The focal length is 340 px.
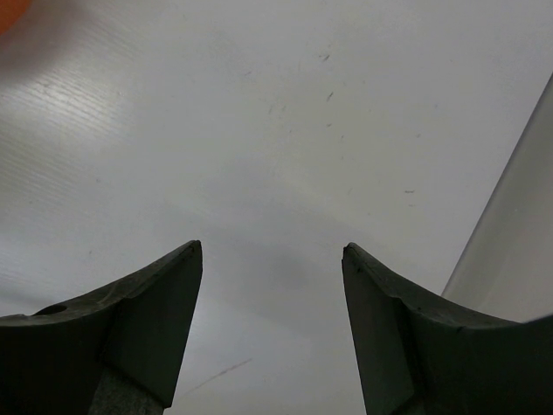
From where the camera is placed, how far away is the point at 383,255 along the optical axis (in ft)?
1.31

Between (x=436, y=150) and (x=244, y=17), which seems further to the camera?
(x=436, y=150)

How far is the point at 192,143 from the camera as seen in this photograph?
30.9cm

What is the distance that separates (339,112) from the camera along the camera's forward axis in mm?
351

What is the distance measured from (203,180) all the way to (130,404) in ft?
0.81

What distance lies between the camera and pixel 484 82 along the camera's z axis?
1.335 ft

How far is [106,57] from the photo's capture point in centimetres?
27.6

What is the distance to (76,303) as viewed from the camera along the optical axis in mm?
83

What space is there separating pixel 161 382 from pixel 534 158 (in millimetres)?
551

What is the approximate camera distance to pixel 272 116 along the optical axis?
0.33 metres

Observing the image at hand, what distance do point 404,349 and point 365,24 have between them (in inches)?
13.95

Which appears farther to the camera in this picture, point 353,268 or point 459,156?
point 459,156

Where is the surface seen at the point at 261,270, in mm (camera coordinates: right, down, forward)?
(-15, 64, 352)

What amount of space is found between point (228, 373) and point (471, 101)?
41.9cm

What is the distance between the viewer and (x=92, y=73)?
0.902ft

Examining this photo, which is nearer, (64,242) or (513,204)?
(64,242)

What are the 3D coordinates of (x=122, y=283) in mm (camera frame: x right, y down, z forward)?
(-44, 22, 98)

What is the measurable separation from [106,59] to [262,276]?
23.9cm

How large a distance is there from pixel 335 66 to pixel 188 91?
0.487 feet

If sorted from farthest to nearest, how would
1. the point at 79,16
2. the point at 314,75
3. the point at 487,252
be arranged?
the point at 487,252 → the point at 314,75 → the point at 79,16

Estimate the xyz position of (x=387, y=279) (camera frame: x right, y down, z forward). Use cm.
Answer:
(3.2, 2.1, 9.9)

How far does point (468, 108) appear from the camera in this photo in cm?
40.6

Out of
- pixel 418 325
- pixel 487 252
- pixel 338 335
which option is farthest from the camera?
pixel 487 252
